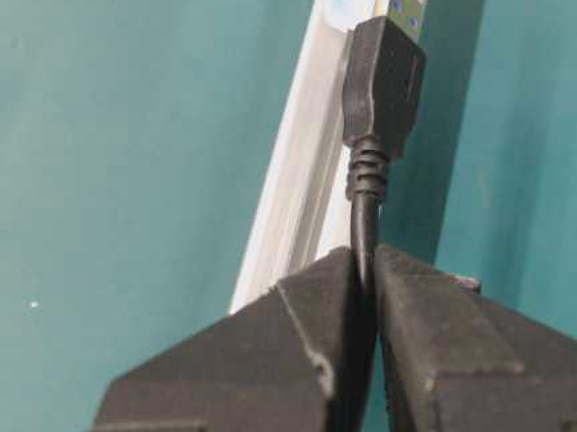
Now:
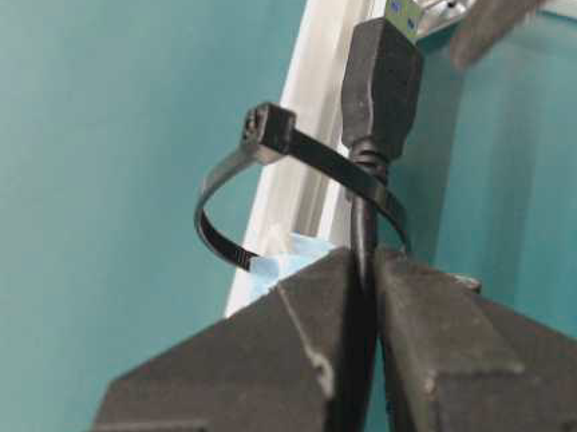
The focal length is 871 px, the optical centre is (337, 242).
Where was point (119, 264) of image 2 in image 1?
[210, 6]
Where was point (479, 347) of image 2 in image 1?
on the gripper
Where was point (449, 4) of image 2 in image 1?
out of view
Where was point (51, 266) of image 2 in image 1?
[152, 5]
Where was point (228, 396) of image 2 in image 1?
on the gripper
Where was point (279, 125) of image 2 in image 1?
moved
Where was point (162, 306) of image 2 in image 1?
[247, 41]
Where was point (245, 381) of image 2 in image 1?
on the gripper
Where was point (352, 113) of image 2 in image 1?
moved
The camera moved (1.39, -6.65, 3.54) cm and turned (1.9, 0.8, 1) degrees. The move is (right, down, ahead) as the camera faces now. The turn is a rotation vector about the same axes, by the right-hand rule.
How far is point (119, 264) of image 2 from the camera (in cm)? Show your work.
In image 1: (210, 6)
Lens distortion: small
With the camera's turn undone = (210, 6) rotated by (-1.9, -0.8, -1) degrees = (195, 39)
Disparity in y = 39 − 264 = -225 px
Pixels from centre = 39 − 242 = -203 px
Depth = (focal length × move down − pixels from centre × move ahead) / disparity = (871 × (-6.65) − (-203) × 3.54) / (-225) = (-5792.15 − (-718.62)) / (-225) = -5073.53 / (-225) = 22.5 cm
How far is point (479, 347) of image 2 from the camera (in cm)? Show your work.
In image 1: it moves with the camera, so can't triangulate
Depth ≈ 10.3 cm
